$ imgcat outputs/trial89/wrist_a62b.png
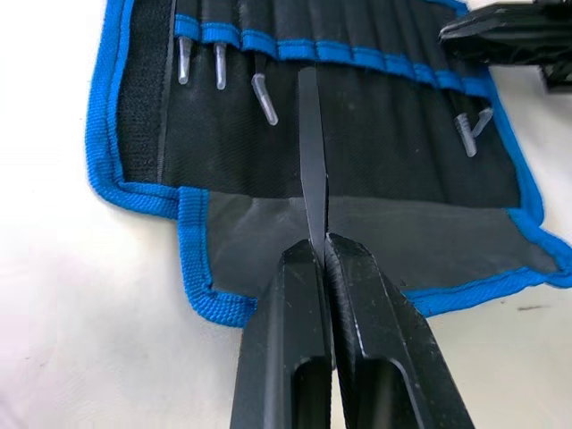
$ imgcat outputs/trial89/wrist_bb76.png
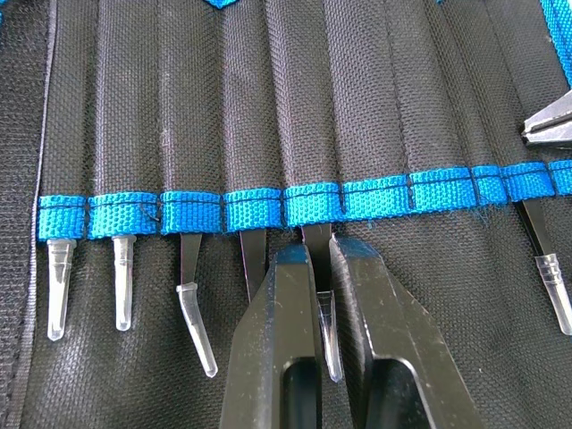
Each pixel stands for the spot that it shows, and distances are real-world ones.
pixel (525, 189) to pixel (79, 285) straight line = 0.124 m
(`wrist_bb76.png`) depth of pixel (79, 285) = 0.093 m
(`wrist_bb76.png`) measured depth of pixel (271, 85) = 0.115 m
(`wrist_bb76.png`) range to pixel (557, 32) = 0.128 m
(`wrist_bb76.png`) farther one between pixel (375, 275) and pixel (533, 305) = Pixel (533, 305)
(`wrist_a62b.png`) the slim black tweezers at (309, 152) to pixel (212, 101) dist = 0.052 m
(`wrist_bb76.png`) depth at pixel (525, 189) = 0.097 m
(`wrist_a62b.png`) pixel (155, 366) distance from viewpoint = 0.105 m
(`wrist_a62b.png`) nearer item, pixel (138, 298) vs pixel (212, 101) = Pixel (138, 298)
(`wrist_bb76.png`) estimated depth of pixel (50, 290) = 0.090 m
